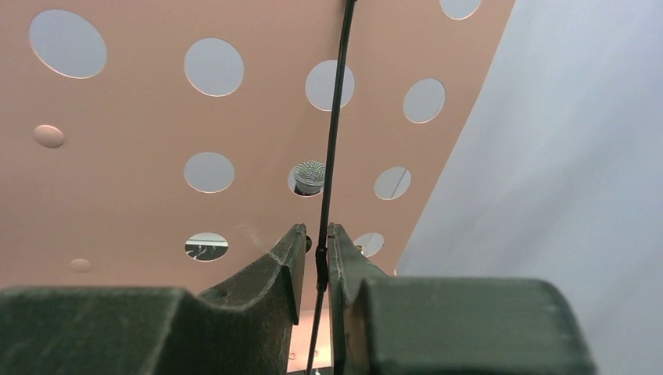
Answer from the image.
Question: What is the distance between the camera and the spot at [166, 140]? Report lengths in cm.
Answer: 12.8cm

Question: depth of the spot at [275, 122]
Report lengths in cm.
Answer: 13.7cm

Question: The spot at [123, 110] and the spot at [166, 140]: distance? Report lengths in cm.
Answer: 1.7cm

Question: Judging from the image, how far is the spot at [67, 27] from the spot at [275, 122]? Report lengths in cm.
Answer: 7.1cm

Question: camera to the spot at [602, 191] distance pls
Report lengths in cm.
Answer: 35.6cm

